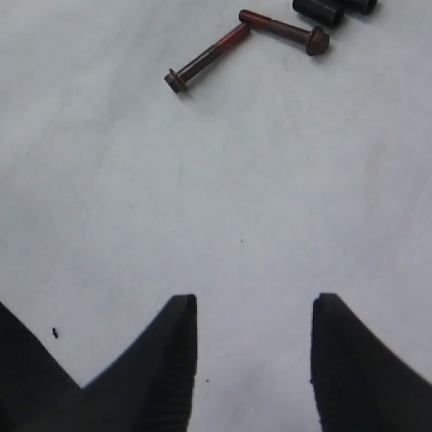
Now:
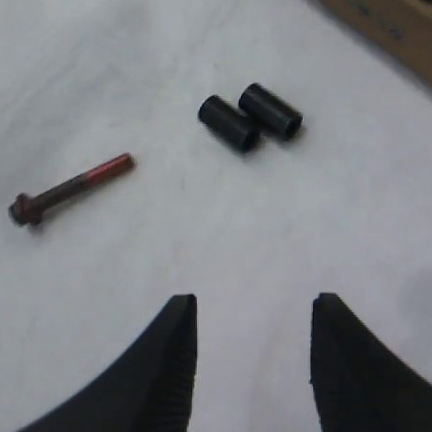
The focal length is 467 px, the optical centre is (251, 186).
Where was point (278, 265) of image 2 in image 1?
[371, 104]
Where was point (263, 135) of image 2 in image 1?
[346, 14]
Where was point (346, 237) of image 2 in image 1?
[424, 75]
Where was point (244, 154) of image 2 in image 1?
[332, 30]
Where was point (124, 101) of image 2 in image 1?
[228, 5]
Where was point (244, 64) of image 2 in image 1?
out of view
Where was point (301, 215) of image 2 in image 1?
[385, 66]
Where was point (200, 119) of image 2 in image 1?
[294, 9]
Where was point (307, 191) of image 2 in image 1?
[389, 47]
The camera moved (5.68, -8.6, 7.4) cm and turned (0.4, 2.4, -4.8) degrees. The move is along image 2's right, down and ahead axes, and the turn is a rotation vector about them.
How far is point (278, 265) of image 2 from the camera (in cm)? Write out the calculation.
In image 1: (371, 104)
Lens distortion: small
With the camera's turn undone = (371, 104) rotated by (-0.4, -2.4, 4.8) degrees = (356, 118)
Parallax in y = 118 - 265 = -147 px
Pixels from centre = 118 - 186 = -68 px
Depth = (focal length * move down - pixels from centre * move ahead) / parallax = (467 * (-8.6) - (-68) * 7.4) / (-147) = (-4016.2 - (-503.2)) / (-147) = -3513 / (-147) = 23.9 cm
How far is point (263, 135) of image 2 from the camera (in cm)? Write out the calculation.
In image 1: (346, 14)
Lens distortion: small
With the camera's turn undone = (346, 14) rotated by (-0.4, -2.4, 4.8) degrees = (339, 27)
Parallax in y = 27 - 135 = -108 px
Pixels from centre = 27 - 186 = -159 px
Depth = (focal length * move down - pixels from centre * move ahead) / parallax = (467 * (-8.6) - (-159) * 7.4) / (-108) = (-4016.2 - (-1176.6)) / (-108) = -2839.6 / (-108) = 26.3 cm
